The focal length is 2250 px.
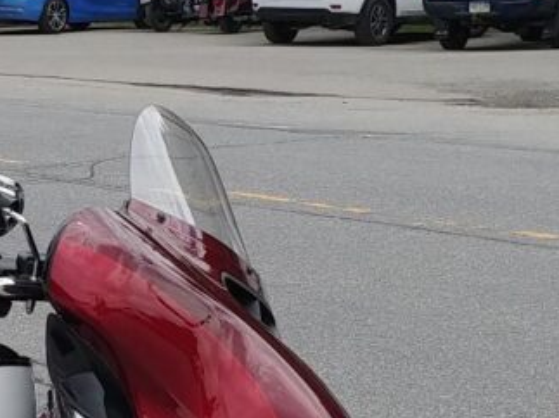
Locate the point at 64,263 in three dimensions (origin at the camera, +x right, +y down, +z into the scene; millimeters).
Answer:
(-306, 78, 3205)

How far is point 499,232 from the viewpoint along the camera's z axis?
40.8 feet

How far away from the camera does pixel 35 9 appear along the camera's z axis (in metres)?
35.0

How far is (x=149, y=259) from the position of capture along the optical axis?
322 centimetres

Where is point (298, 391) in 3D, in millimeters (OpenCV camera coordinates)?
(26, 254, 3143)

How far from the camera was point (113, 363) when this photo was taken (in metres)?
3.16

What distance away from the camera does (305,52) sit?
30.7 metres

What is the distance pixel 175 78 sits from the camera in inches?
981

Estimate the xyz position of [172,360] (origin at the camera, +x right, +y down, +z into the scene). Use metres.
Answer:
(-0.15, 0.21, 3.10)

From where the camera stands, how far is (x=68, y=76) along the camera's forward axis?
992 inches

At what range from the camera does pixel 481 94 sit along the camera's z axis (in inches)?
934

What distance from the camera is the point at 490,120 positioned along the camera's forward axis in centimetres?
1999
